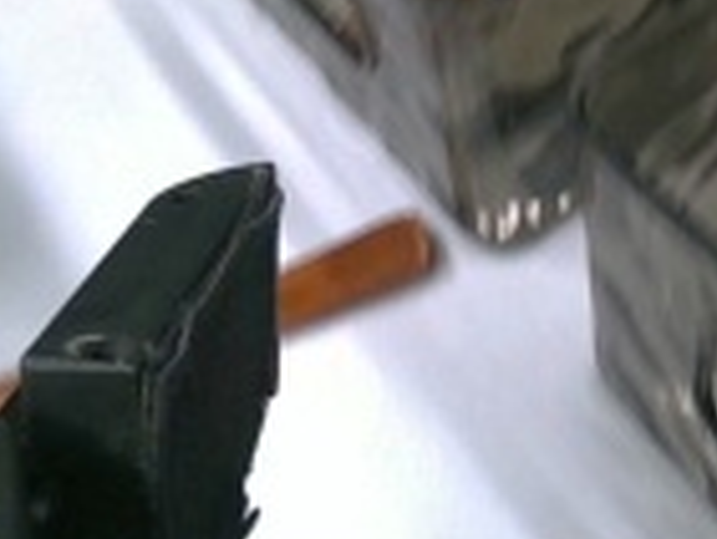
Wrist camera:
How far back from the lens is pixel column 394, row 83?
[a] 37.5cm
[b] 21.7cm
b

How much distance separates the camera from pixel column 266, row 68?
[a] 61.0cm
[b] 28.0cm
b

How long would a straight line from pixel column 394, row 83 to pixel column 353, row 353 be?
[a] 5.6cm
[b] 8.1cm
a

